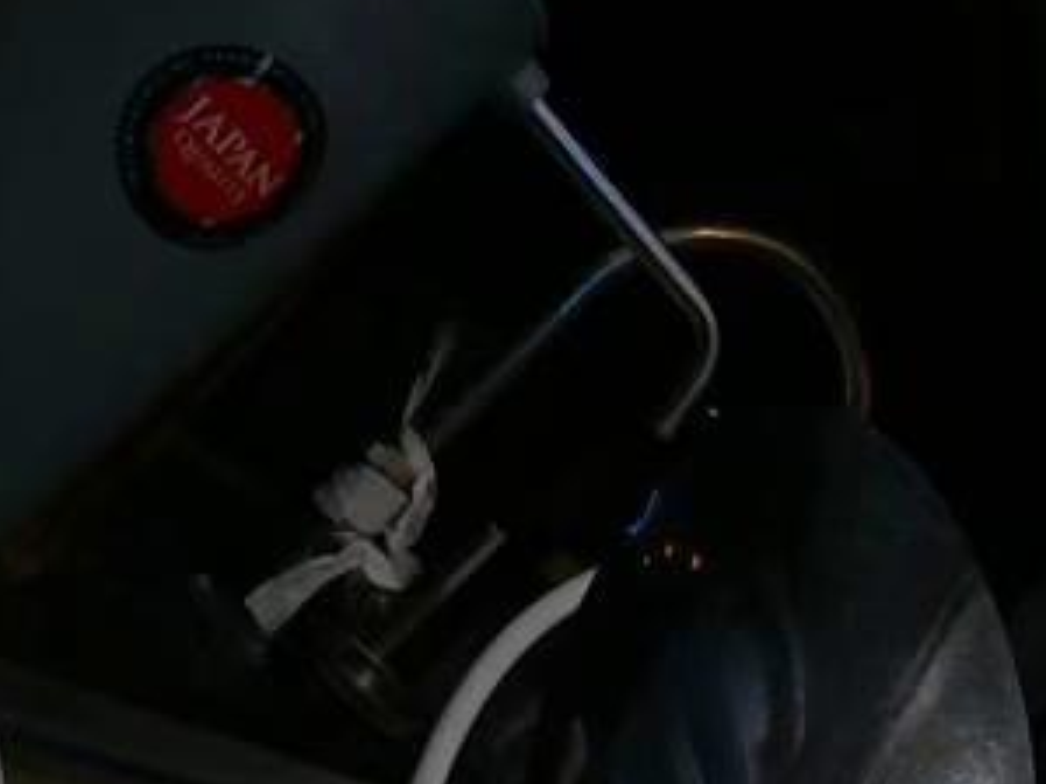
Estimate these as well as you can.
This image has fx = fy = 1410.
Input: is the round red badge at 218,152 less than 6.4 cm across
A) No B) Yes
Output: B) Yes
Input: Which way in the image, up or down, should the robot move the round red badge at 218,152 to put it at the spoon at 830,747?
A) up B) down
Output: B) down
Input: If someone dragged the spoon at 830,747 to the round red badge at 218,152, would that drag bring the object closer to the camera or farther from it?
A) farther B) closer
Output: A) farther
